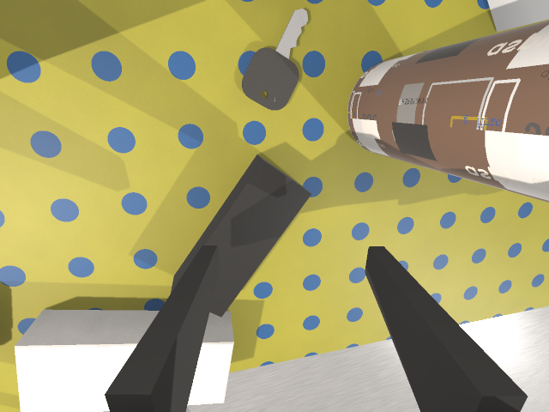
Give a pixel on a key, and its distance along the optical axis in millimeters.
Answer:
[275, 68], 156 millimeters

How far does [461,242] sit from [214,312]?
191 mm

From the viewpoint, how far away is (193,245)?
7.15 inches

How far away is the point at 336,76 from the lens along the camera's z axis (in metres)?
0.168

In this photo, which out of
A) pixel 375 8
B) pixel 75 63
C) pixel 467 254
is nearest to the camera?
pixel 75 63

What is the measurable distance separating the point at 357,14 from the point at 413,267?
0.176 meters

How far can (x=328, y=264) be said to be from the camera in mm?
208

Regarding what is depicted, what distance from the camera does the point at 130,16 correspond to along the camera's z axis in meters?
0.139

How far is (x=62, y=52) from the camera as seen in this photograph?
137mm

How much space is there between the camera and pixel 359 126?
0.528 ft

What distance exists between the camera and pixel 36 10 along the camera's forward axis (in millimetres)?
131

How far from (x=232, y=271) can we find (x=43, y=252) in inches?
4.13

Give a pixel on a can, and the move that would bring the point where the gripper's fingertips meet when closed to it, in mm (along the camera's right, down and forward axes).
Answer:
(464, 110), offset (51, -56, -52)

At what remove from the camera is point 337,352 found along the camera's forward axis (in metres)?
0.239

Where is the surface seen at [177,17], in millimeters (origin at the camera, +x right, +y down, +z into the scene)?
(-47, -91, 143)

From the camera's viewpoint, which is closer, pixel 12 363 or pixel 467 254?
pixel 12 363

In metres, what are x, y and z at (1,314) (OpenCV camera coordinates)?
(-0.157, 0.063, 0.170)

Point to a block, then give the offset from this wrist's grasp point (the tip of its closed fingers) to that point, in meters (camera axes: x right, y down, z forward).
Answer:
[248,227], offset (-0.024, -0.014, 0.018)

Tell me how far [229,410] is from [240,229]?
0.167m
